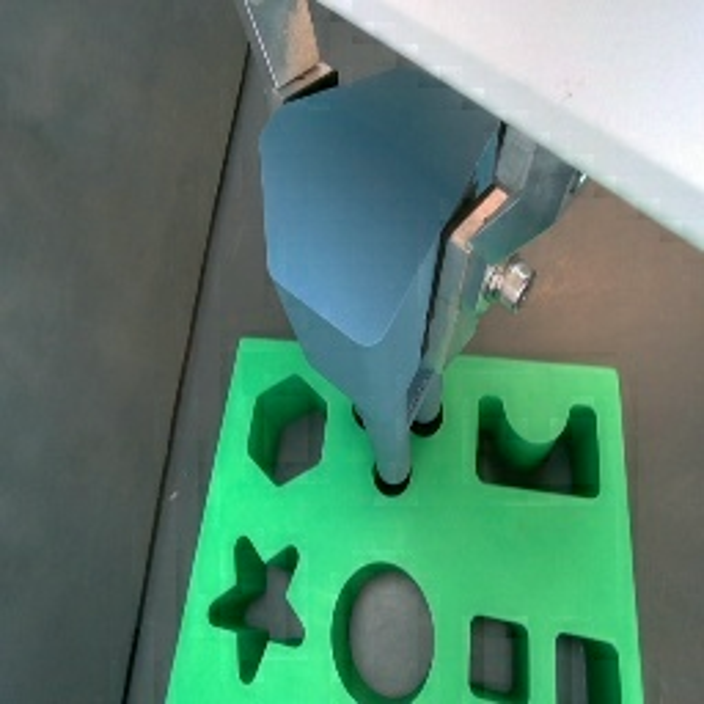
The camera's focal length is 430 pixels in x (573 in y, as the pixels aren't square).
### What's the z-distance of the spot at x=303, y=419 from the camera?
315 mm.

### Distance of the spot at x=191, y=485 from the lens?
320 mm.

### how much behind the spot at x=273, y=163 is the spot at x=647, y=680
98 mm.

